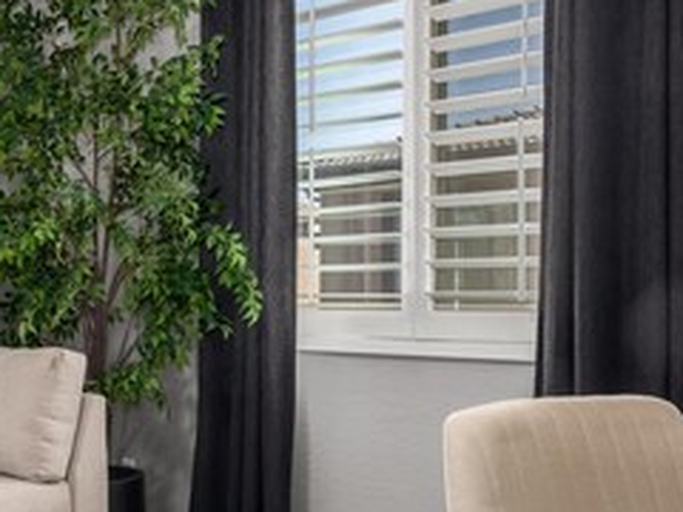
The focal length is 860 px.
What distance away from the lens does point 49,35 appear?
3294 mm

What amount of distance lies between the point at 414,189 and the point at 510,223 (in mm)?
331

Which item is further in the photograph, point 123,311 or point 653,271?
point 123,311

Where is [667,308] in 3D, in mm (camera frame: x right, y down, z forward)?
(777, 140, 2396)

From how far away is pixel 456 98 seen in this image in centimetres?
285

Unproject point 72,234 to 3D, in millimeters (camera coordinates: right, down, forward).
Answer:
(-936, -76, 2875)

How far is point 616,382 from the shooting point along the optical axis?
96.8 inches

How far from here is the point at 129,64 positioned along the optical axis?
2.97 meters

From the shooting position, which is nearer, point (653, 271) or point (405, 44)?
point (653, 271)

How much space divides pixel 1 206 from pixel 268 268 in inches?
37.6

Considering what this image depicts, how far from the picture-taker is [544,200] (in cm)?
259

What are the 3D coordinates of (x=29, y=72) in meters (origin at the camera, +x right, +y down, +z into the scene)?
(-1.10, -0.65, 2.92)

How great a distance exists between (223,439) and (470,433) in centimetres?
185

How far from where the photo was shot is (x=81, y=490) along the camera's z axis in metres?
2.63

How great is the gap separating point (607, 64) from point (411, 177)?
2.19ft

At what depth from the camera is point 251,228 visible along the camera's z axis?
9.96 feet

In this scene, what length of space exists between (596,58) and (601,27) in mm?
83

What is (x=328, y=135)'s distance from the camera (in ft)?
10.1

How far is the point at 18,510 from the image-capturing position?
7.81 ft

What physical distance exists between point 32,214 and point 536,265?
160cm
